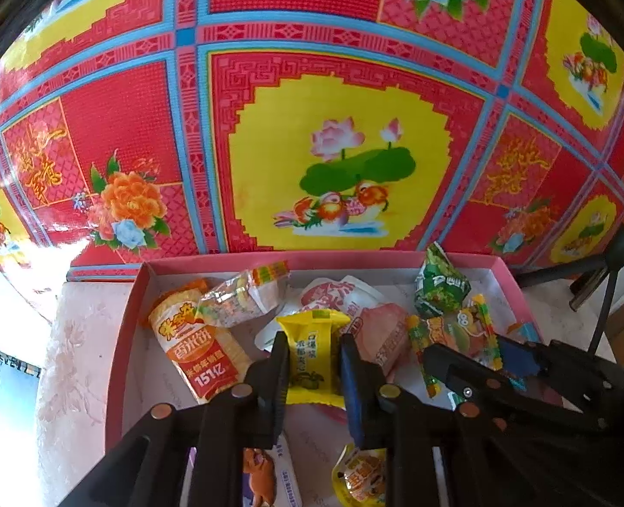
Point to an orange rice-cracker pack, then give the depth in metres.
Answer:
[193, 349], 0.120 metres

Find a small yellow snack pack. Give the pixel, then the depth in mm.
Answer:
(313, 354), 103 mm

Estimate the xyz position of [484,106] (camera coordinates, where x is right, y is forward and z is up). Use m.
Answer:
(0.087, 0.097, 0.077)

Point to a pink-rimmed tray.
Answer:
[124, 344]

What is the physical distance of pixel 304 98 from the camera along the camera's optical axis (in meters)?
0.098

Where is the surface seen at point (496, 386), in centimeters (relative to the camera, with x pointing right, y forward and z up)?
(8.0, 8.1, -5.5)

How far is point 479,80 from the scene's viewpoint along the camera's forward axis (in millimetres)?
87

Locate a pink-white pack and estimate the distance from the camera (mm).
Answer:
[367, 314], 140 mm

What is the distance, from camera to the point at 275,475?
8.6 centimetres

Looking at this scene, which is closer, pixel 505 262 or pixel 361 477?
pixel 361 477

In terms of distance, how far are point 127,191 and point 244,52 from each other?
0.310 feet

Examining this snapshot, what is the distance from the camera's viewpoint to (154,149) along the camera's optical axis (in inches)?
4.09

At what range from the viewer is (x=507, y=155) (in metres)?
0.119

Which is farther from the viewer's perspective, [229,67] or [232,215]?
[232,215]

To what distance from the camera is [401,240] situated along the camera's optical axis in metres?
0.170

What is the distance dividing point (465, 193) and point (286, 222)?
4.39 inches

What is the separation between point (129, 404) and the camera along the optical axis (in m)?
0.100

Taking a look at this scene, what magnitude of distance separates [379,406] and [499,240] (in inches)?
7.13

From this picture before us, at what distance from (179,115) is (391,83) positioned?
0.093m

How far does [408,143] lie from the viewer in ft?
0.384

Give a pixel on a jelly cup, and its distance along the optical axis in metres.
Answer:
(362, 483), 0.087 metres

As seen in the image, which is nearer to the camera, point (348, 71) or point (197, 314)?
point (348, 71)

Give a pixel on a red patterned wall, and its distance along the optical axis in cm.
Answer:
(323, 150), 11.8 cm
